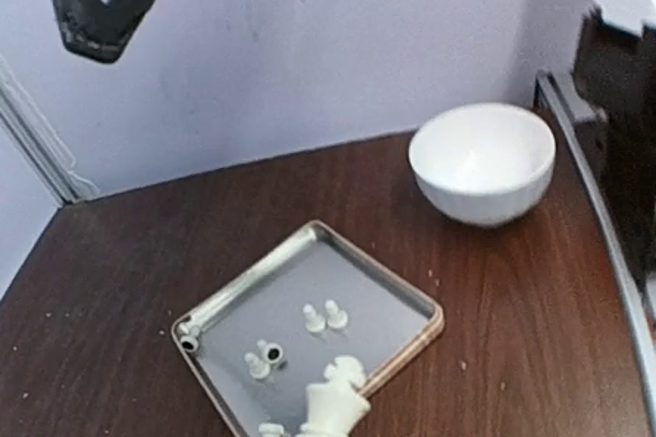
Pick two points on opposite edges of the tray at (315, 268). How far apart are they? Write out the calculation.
True span ≈ 16.9 cm
Opposite edges: (215, 404), (385, 267)
Apparent span = √((385 - 215)² + (404 - 267)²) = 218 px
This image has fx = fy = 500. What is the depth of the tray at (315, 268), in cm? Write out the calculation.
Distance from the camera = focal length × true span / apparent span = 500 × 16.9 / 218 = 38.8 cm
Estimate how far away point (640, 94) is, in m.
0.24
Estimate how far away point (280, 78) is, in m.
0.59
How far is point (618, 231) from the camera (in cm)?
31.9
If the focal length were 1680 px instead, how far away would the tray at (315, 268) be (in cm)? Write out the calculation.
Distance from the camera = focal length × true span / apparent span = 1680 × 16.9 / 218 = 130.2 cm
